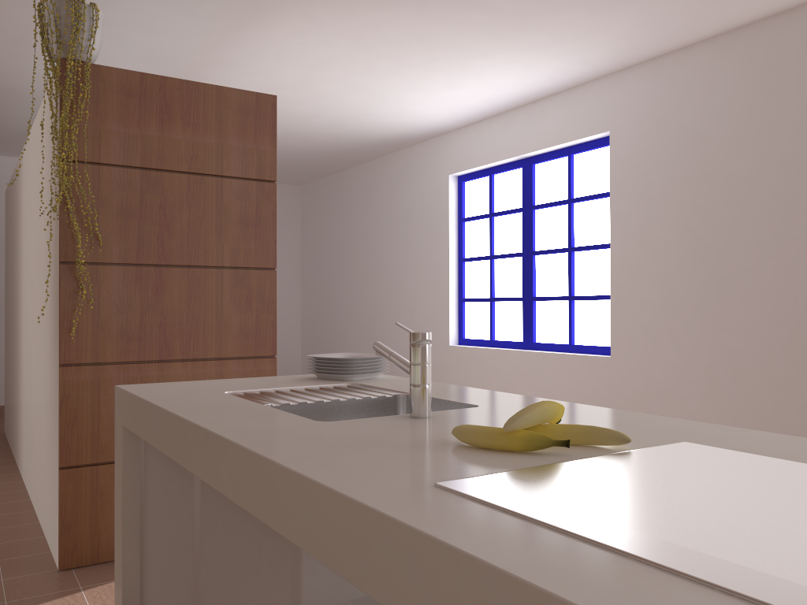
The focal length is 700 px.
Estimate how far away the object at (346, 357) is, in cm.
221.7
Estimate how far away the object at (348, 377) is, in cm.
221.7
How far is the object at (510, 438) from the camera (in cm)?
108.4
